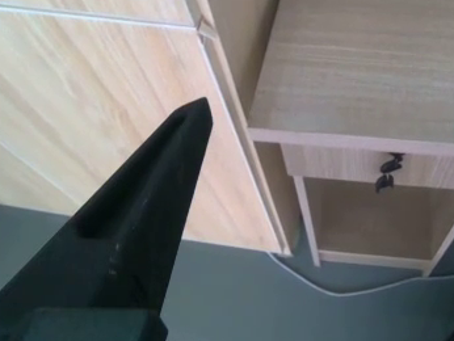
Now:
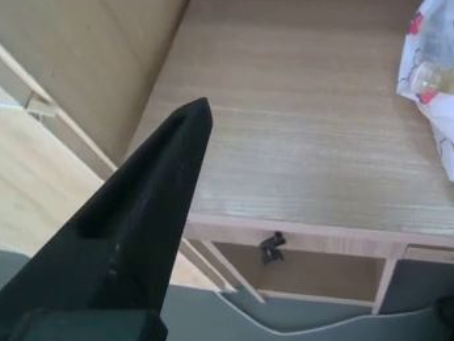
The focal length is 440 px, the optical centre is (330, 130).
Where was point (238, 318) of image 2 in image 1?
[295, 280]
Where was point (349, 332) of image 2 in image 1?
[403, 293]
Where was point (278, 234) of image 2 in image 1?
[398, 155]
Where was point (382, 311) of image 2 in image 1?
[434, 272]
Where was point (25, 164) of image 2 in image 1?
[160, 98]
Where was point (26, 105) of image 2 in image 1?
[198, 27]
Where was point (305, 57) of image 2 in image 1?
[405, 6]
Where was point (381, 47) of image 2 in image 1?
out of view
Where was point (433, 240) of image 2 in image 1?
out of view
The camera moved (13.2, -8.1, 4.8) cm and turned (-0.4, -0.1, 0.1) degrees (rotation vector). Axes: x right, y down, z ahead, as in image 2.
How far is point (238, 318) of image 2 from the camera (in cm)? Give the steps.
Match in image 1: (295, 280)
Lens distortion: small
Corrected for the turn = (295, 280) rotated by (0.4, 0.1, -0.1) degrees = (296, 277)
Disparity in x = 296 - 238 = 58 px
Pixels from centre = 296 - 330 = -34 px
Depth = (focal length × move right - pixels from centre × move ahead) / disparity = (440 × 13.2 - (-34) × 4.8) / 58 = (5808 - (-163.2)) / 58 = 5971.2 / 58 = 103.0 cm
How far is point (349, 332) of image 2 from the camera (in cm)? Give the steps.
Match in image 1: (403, 293)
Lens distortion: small
Corrected for the turn = (403, 293) rotated by (0.4, 0.1, -0.1) degrees = (404, 289)
Disparity in x = 404 - 349 = 55 px
Pixels from centre = 404 - 330 = 74 px
Depth = (focal length × move right - pixels from centre × move ahead) / disparity = (440 × 13.2 - 74 × 4.8) / 55 = (5808 - 355.2) / 55 = 5452.8 / 55 = 99.1 cm
